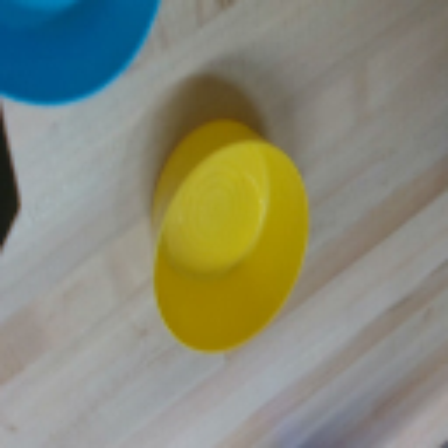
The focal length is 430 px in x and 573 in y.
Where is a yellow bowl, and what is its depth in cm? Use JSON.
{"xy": [232, 208], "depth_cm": 31.8}
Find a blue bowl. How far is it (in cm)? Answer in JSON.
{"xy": [50, 50], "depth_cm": 22.1}
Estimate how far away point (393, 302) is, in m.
0.464
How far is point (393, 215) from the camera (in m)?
0.408
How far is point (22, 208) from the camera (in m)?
0.254
